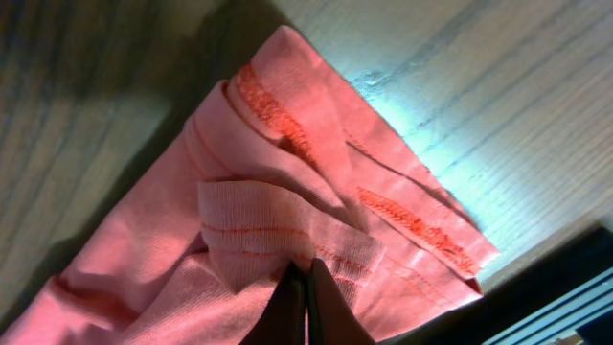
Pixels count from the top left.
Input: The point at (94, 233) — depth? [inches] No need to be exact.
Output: ~4 in
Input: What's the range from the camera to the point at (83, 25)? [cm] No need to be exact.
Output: ~8 cm
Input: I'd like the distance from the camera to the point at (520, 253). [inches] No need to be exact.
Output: ~7 in
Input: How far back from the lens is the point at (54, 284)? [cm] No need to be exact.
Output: ~11 cm
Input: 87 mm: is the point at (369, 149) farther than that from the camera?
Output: yes
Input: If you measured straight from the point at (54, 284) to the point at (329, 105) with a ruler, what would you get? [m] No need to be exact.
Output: ~0.12 m
